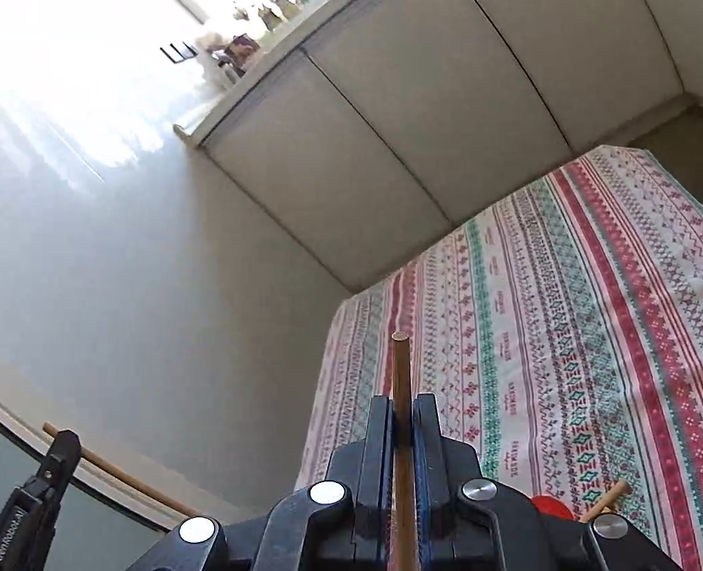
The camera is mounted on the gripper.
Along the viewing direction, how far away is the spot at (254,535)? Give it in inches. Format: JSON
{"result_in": 2.6}
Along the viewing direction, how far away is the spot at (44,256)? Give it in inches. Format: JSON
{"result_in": 23.9}
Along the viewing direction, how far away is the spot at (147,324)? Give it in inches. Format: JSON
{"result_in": 29.0}
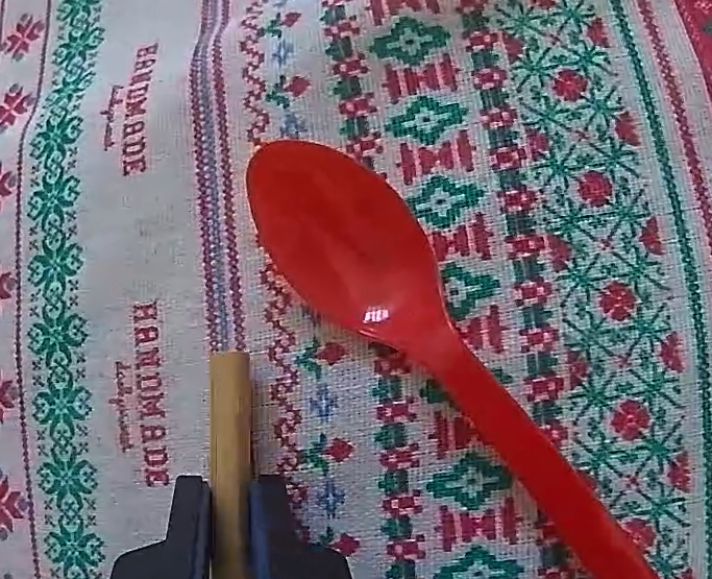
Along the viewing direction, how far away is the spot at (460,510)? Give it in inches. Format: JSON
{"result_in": 4.5}
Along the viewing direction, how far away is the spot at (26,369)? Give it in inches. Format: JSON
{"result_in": 5.6}
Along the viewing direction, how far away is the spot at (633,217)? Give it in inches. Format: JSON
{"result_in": 4.6}
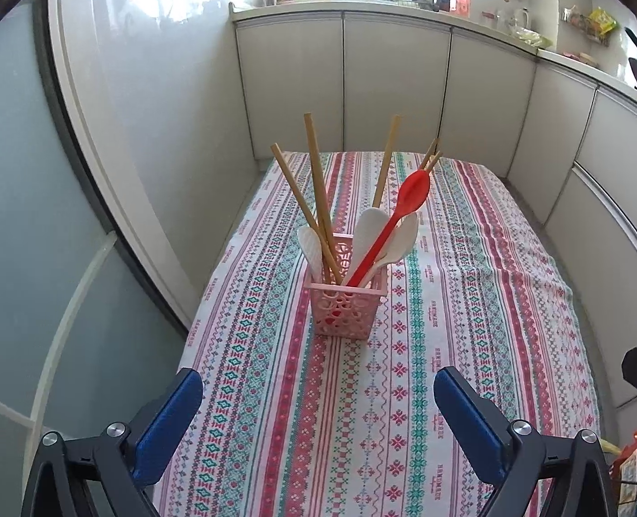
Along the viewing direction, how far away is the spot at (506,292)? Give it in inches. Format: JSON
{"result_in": 14.1}
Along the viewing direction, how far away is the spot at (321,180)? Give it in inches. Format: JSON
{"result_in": 10.7}
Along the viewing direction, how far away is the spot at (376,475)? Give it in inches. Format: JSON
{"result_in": 8.3}
